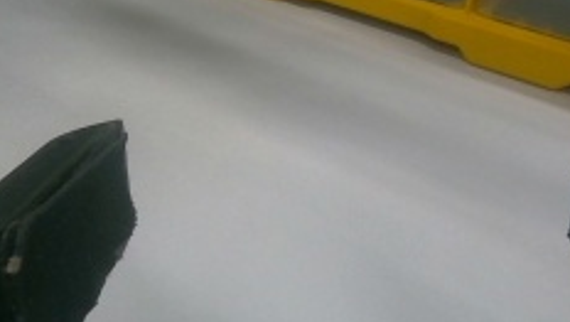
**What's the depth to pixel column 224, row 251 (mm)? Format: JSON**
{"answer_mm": 195}

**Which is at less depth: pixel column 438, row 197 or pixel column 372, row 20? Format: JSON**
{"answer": "pixel column 438, row 197"}

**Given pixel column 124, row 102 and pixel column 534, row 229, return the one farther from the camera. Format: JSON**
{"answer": "pixel column 124, row 102"}

